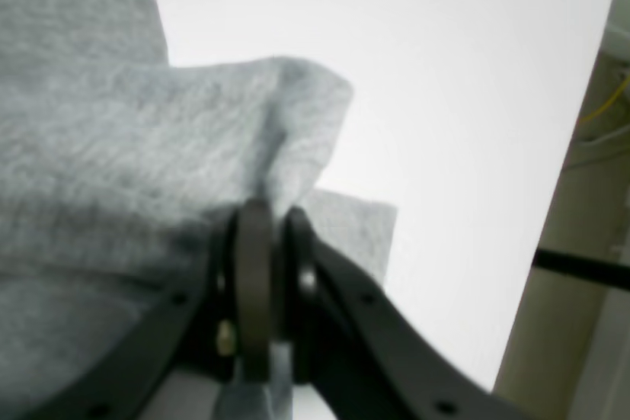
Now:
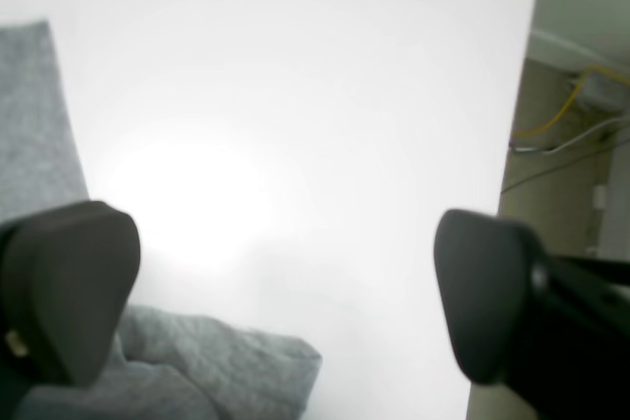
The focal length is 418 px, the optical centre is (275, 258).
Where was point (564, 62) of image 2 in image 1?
[617, 50]
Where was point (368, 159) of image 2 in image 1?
[411, 143]
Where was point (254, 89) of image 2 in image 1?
[289, 49]
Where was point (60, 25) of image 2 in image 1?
out of view
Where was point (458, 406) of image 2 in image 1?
out of view
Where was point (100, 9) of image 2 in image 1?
out of view
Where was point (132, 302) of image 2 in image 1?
hidden
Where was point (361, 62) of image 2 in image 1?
[417, 26]
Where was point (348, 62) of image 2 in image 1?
[401, 25]
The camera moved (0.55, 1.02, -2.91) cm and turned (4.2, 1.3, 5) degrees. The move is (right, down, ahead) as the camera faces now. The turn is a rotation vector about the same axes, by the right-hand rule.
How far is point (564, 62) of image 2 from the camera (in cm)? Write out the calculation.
Same point in image 1: (617, 50)
Lens distortion: small
Corrected for the turn = (617, 50) rotated by (-4.2, -1.3, -5) degrees = (573, 63)
Parallax in x = 573 − 564 = 9 px, too small to triangulate
Depth ≈ 119.9 cm
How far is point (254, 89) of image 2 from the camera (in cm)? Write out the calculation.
Same point in image 1: (289, 49)
Lens distortion: small
Corrected for the turn = (289, 49) rotated by (-4.2, -1.3, -5) degrees = (263, 86)
Parallax in x = 263 − 254 = 9 px, too small to triangulate
Depth ≈ 22.8 cm
